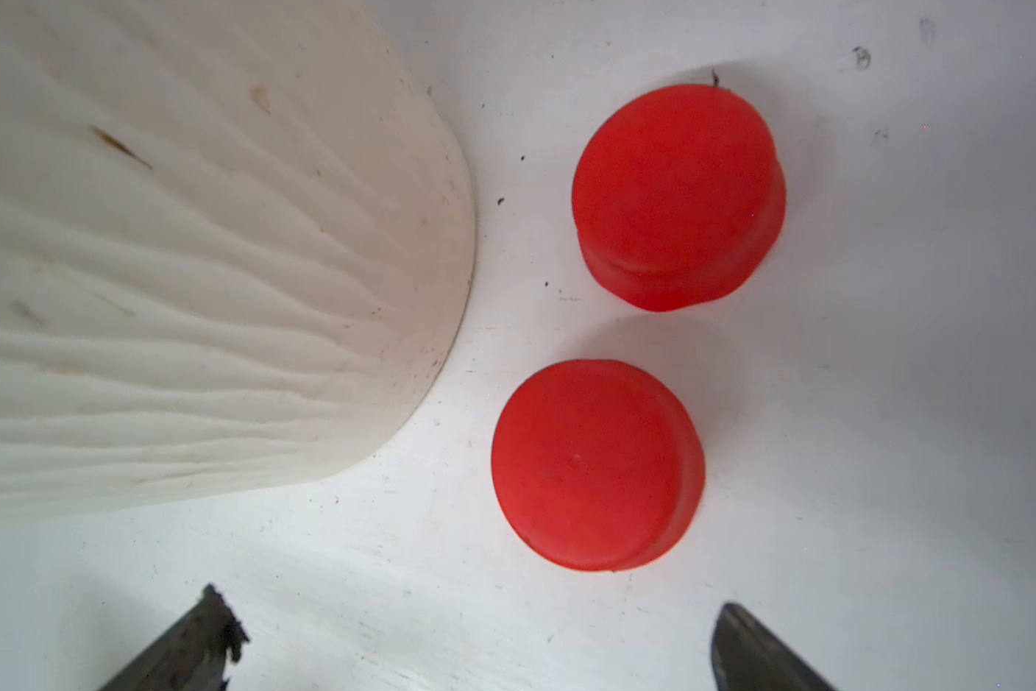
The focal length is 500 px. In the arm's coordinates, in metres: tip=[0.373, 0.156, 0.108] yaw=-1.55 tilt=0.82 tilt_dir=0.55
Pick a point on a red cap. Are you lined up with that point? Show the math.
Red cap: pixel (594, 458)
Where the gripper would land if lowered vertically: (577, 568)
Gap right in the picture ≈ 0.008 m
Gap up in the picture ≈ 0.033 m
Picture right, in the arm's axes = (cos(yaw), sin(yaw)) = (cos(-1.55), sin(-1.55)) = (0.021, -1.000)
Picture up, in the arm's axes = (-sin(yaw), cos(yaw)) = (1.000, 0.021)
Move = gap right · picture right + gap up · picture up = 0.008 · (0.021, -1.000) + 0.033 · (1.000, 0.021) = (0.033, -0.007) m
Target = tip + move = (0.373, 0.156) + (0.033, -0.007) = (0.406, 0.149) m
Distance to move = √(0.033² + (-0.007)²) = 0.034 m
Lined up (within 0.02 m)? 0.034 ≥ 0.02, so no
